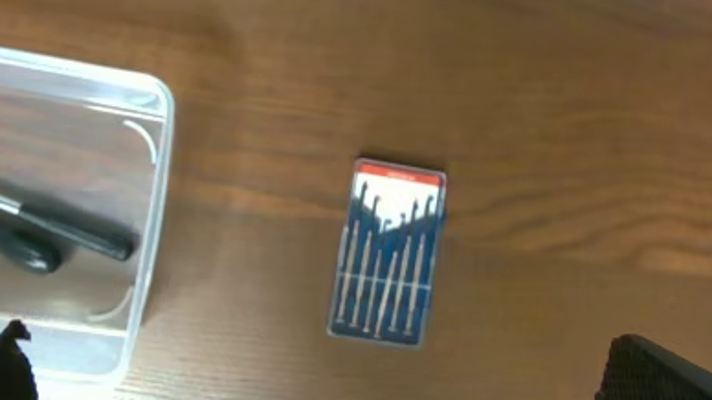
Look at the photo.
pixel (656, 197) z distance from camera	49 cm
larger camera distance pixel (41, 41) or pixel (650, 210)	pixel (650, 210)
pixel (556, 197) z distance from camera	48 cm
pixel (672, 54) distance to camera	50 cm
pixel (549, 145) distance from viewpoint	48 cm
